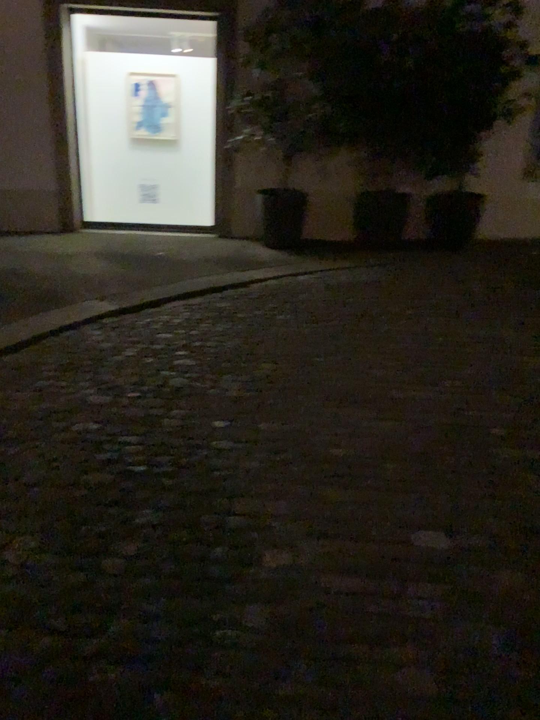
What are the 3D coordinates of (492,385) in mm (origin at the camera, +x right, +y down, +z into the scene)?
(1179, 175, 3156)

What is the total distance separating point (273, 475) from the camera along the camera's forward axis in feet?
7.80

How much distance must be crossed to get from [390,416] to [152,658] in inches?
63.9

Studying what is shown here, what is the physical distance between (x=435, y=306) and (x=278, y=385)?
1873 millimetres

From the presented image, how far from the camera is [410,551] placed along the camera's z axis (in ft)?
6.41

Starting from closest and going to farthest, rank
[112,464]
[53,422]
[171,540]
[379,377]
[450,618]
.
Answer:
[450,618] < [171,540] < [112,464] < [53,422] < [379,377]

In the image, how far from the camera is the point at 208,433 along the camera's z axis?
2.69 metres

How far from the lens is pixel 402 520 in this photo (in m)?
2.11

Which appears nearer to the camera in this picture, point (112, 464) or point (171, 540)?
point (171, 540)

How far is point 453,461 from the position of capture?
8.11ft

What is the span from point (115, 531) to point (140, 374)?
1.33m

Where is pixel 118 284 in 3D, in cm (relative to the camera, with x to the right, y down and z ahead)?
(-124, -56, 491)

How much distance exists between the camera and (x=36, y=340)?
370cm

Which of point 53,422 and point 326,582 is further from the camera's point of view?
point 53,422

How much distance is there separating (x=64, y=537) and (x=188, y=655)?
679 mm

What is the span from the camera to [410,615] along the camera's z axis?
170 centimetres

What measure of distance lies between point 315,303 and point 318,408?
1.77m

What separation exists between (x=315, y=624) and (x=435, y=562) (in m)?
0.47

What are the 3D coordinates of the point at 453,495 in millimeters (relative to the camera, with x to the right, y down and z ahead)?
(692, 538, 2248)

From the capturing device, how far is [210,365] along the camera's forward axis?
340cm

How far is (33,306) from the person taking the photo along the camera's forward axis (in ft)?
14.0

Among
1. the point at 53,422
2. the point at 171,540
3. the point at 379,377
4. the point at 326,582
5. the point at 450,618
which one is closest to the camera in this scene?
the point at 450,618

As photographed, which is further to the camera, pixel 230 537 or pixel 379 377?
pixel 379 377
